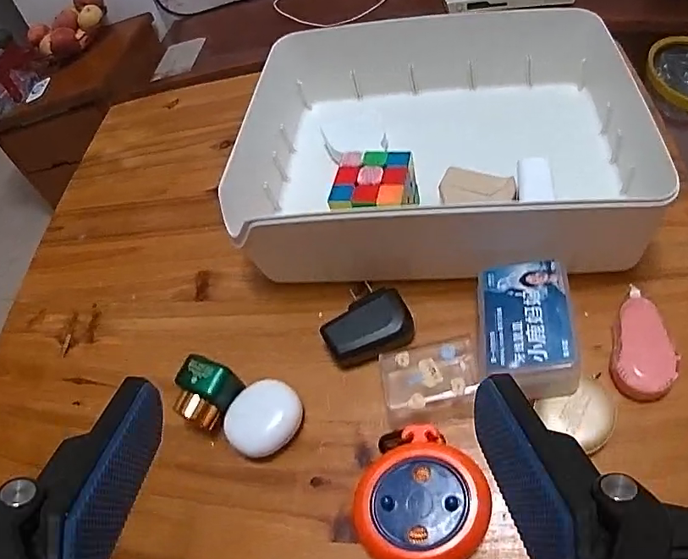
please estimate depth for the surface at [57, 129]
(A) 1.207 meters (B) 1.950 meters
A
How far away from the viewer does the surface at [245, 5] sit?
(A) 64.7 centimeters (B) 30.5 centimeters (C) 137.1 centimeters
C
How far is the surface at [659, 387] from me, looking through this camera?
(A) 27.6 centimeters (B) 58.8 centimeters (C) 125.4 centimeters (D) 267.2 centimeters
A
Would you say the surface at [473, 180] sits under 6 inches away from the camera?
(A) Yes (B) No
B
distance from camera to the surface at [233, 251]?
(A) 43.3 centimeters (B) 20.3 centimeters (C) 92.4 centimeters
A
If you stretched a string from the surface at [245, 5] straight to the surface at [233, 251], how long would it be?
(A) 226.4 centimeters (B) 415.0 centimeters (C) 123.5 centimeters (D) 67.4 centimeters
C
